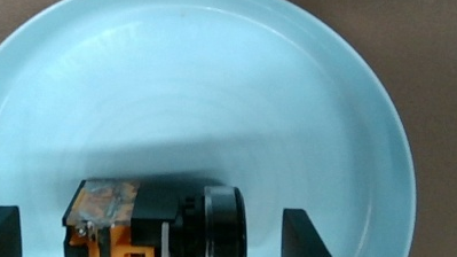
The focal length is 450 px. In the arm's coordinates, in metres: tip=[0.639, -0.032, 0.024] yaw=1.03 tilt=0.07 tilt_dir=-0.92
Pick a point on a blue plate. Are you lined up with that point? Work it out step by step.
Blue plate: at (175, 25)
Going straight down, the gripper lands at: (150, 232)
Offset right in the picture: about 0.010 m
Offset up in the picture: about 0.075 m
Picture right, in the arm's axes = (cos(yaw), sin(yaw)) = (cos(1.03), sin(1.03)) = (0.515, 0.857)
Picture up, in the arm's axes = (-sin(yaw), cos(yaw)) = (-0.857, 0.515)
Move = offset right * picture right + offset up * picture up = 0.010 * (0.515, 0.857) + 0.075 * (-0.857, 0.515) = (-0.059, 0.047) m
New position = tip + move = (0.639, -0.032) + (-0.059, 0.047) = (0.580, 0.015) m
Length of the move = sqrt((-0.059)^2 + 0.047^2) = 0.075 m
Lined up (within 0.02 m)? 0.075 >= 0.02, so no
